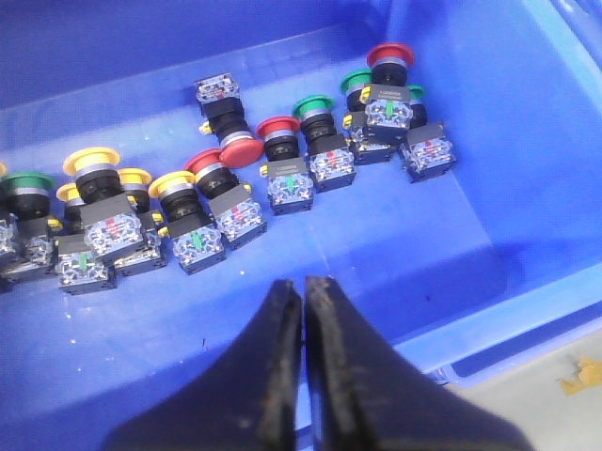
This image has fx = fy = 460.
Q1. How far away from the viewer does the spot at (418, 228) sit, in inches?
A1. 15.2 in.

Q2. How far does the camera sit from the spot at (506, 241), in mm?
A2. 362 mm.

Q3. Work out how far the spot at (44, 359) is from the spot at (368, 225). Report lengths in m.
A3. 0.263 m.

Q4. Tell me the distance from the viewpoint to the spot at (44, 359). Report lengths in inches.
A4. 13.1 in.

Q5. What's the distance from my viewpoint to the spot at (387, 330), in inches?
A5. 14.0 in.

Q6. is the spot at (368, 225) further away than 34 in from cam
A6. No.

